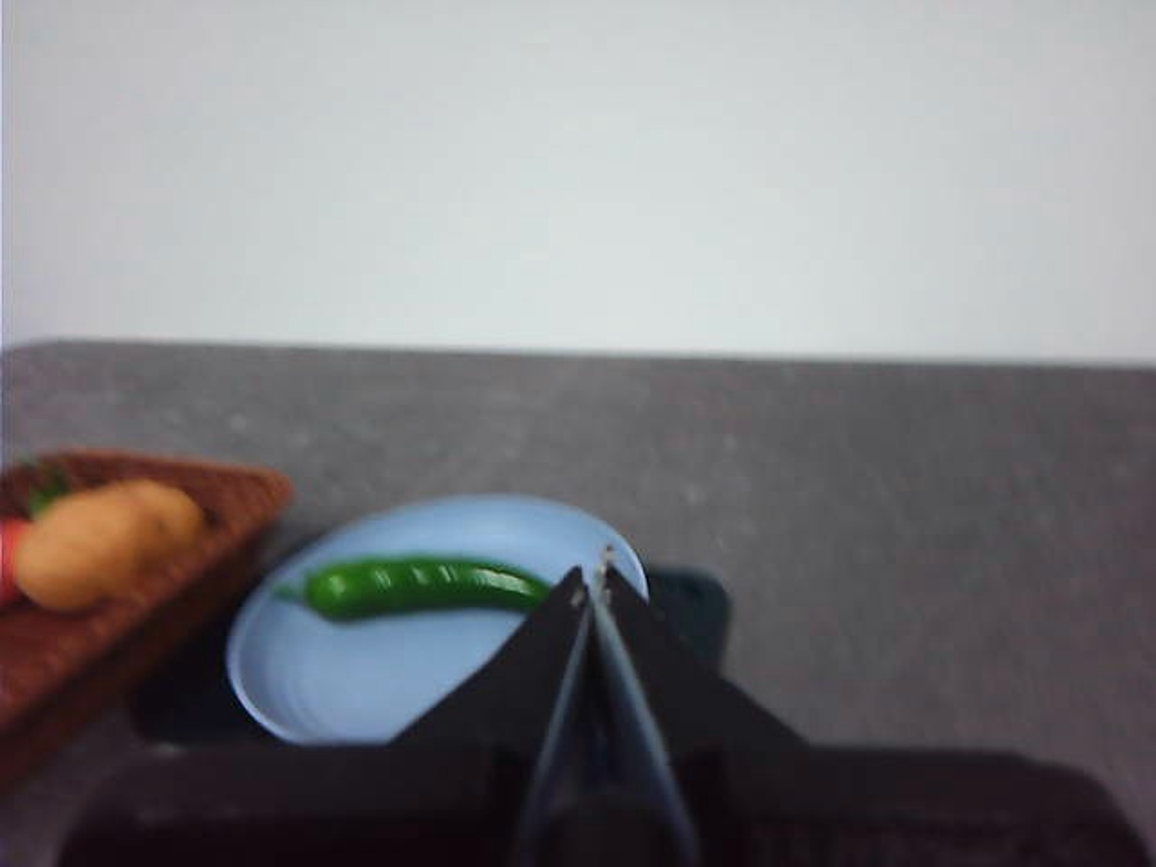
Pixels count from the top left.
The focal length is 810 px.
Report the depth value at the pepper.
Answer:
Approximately 41.9 cm.
If you measured the pepper with a tape, what would you get along its longest side?
Answer:
My estimate is 12.2 cm.
How wide is the pepper, so I know how far to open the claw?
Answer:
Around 2.9 cm across.
How far is the plate near (363, 678) located from the basket near (127, 616)?
Answer:
I get 10.6 cm.
Find the depth of the basket.
Answer:
Its depth is about 35.8 cm.
